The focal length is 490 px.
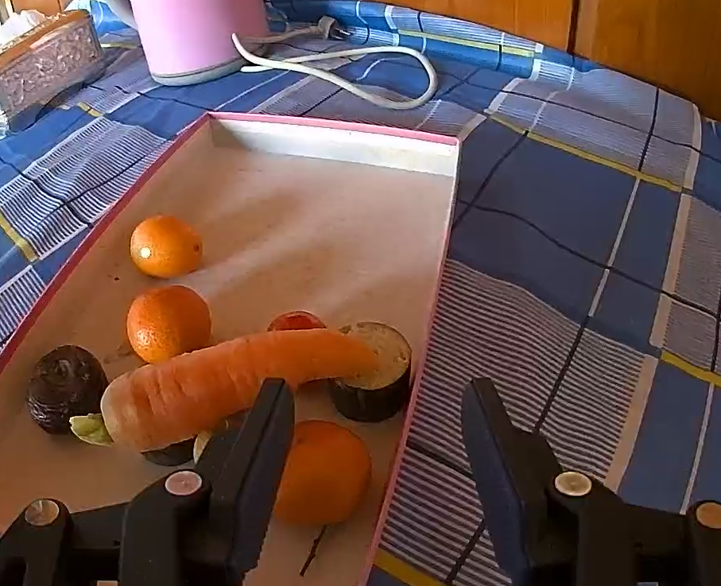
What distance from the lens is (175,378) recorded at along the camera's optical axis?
0.157m

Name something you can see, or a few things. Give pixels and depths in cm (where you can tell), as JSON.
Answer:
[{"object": "carrot", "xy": [237, 373], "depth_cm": 16.4}, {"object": "small red fruit", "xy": [296, 321]}, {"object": "pink-rimmed tray", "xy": [435, 252]}, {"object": "silver tissue box", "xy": [30, 65], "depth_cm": 42.7}]

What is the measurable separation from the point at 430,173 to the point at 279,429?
24.4cm

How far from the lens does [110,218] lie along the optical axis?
25.5cm

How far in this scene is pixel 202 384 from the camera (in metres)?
0.159

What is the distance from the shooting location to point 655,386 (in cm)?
20.5

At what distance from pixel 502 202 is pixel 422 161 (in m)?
0.059

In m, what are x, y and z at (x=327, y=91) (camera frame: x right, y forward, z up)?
(-0.031, 0.410, 0.179)

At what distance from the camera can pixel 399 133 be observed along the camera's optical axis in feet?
0.992

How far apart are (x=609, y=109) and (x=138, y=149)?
0.403 meters

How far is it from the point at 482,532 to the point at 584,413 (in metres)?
0.072

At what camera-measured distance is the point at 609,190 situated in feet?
0.994

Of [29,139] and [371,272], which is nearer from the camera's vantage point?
[371,272]

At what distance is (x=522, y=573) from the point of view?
6.7 cm

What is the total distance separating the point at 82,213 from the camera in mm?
312

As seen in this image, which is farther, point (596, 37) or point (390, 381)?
point (596, 37)

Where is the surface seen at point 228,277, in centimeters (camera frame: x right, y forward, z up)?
(-7.1, 25.7, 0.8)

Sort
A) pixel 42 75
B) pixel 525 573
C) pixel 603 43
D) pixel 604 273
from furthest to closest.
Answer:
pixel 42 75 → pixel 603 43 → pixel 604 273 → pixel 525 573
